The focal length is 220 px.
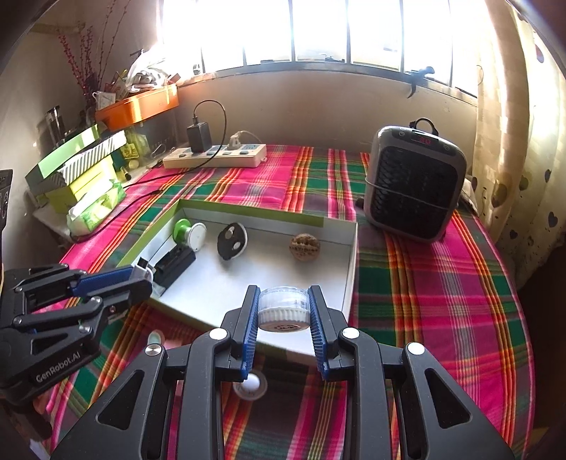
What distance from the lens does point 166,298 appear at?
0.204 m

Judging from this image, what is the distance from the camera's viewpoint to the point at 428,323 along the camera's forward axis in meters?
0.165

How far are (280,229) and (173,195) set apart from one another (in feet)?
0.760

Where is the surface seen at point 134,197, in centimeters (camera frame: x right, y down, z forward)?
(-30.7, -8.2, 37.4)

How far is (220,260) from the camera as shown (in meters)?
0.240

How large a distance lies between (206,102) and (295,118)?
275 mm

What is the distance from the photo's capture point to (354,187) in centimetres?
35.0

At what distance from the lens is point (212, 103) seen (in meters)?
0.535

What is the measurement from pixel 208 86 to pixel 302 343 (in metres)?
0.670

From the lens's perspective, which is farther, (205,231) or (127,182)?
(127,182)

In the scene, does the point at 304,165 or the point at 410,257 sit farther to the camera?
the point at 304,165

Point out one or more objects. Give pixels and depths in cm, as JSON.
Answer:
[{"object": "plaid-covered table", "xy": [443, 283], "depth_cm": 19.6}]

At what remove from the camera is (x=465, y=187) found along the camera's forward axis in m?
0.295

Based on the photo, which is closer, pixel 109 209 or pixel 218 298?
pixel 218 298

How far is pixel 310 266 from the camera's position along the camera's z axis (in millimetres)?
227

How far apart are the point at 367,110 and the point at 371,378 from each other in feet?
1.859

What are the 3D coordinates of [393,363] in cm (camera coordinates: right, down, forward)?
(4.1, 4.6, 6.2)

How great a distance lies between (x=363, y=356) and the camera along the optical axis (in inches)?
2.51
